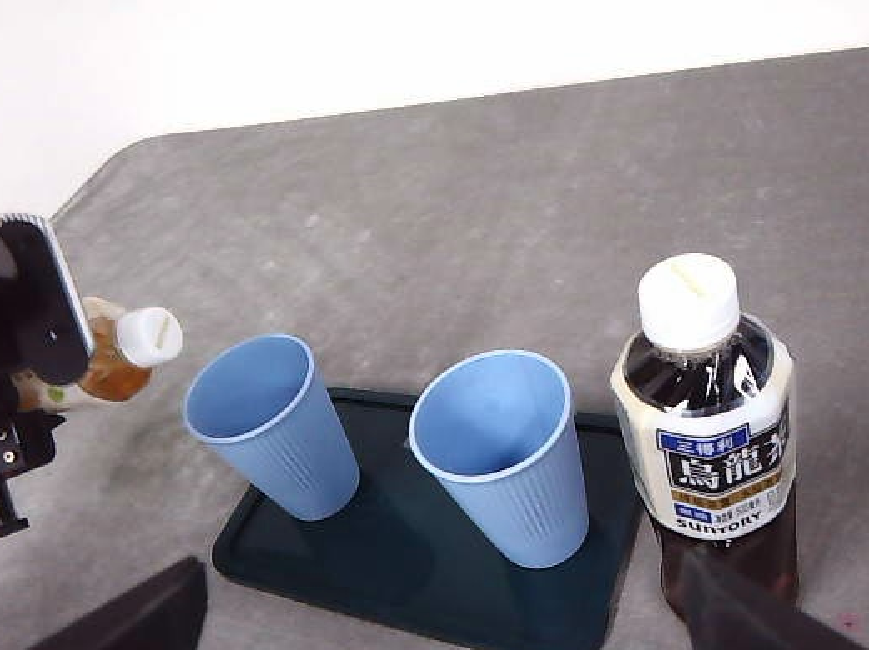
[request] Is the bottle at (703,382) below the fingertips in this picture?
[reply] no
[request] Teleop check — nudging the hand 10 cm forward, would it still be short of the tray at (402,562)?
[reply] yes
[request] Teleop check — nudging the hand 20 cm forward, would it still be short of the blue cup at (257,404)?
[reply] yes
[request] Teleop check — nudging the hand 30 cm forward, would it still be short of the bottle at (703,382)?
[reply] no
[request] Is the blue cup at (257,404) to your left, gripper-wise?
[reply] yes
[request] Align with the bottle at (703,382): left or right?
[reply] right
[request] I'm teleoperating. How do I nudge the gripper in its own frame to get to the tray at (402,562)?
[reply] 25 mm to the left, then 183 mm down, then 279 mm forward
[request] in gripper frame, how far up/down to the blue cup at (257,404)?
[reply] 105 mm down
